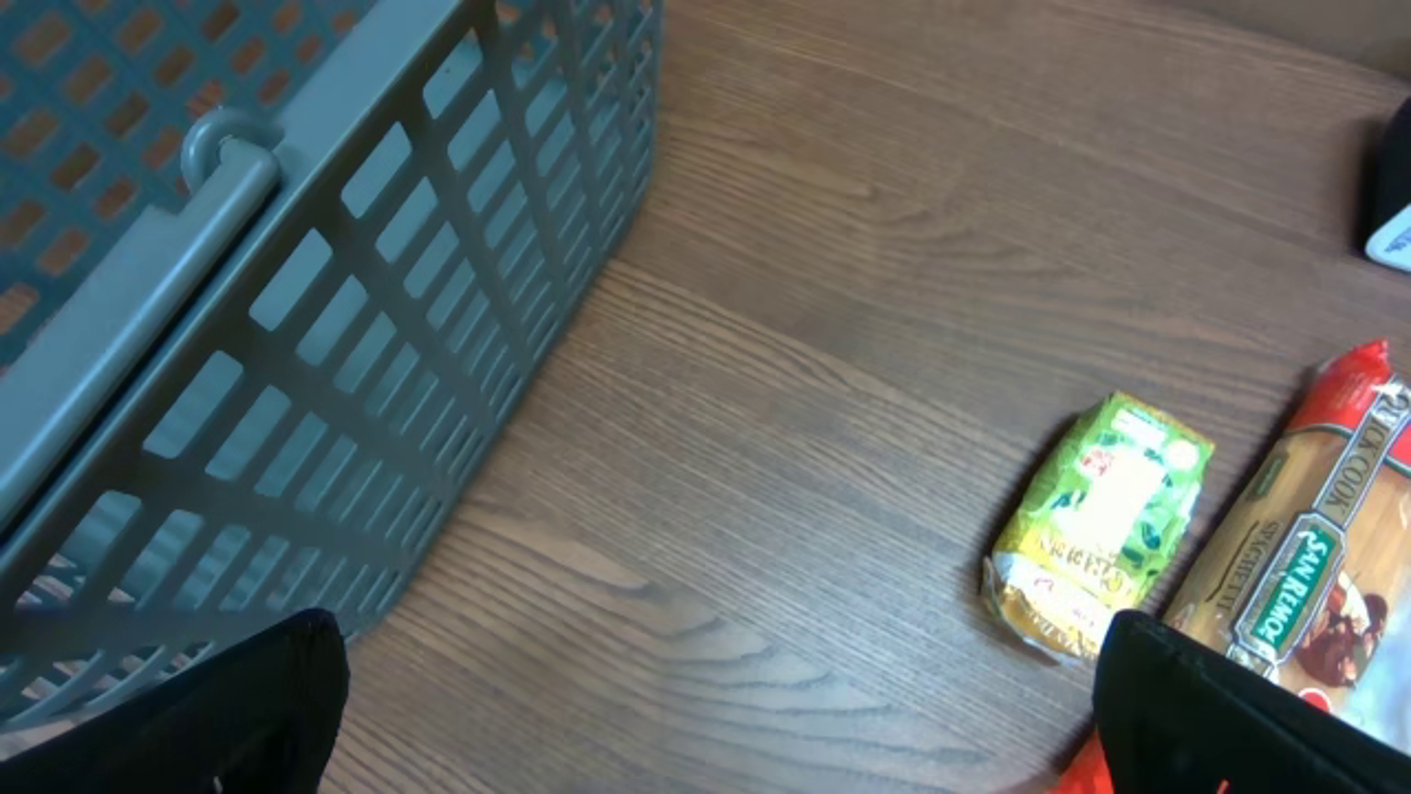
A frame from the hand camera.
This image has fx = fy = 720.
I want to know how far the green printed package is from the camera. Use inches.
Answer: Around 13.7 inches.
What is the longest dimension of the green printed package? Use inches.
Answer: Around 5.4 inches.
